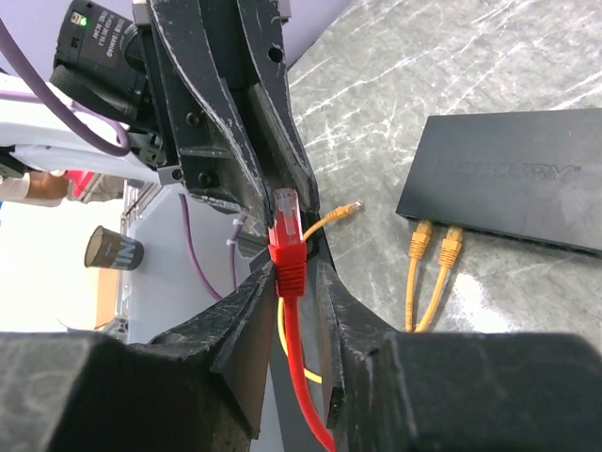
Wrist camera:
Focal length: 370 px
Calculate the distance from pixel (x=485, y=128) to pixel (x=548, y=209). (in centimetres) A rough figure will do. 9 cm
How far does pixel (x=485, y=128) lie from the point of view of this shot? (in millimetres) 307 mm
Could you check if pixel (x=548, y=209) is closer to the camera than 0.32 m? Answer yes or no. yes
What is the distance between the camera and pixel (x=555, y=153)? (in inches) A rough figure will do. 10 in
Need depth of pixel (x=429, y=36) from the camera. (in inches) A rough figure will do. 16 in
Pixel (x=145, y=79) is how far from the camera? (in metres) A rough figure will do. 0.24 m
